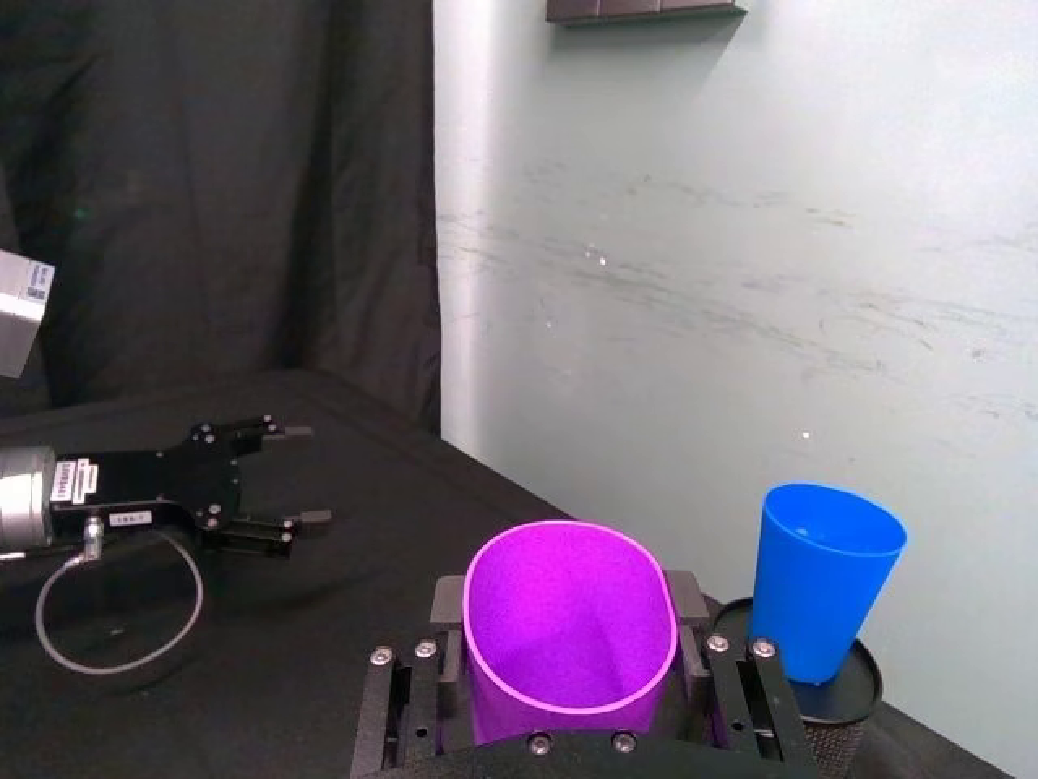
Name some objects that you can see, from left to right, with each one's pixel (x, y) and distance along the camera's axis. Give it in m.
- blue cup: [826, 554], 0.273 m
- black mesh container: [834, 714], 0.288 m

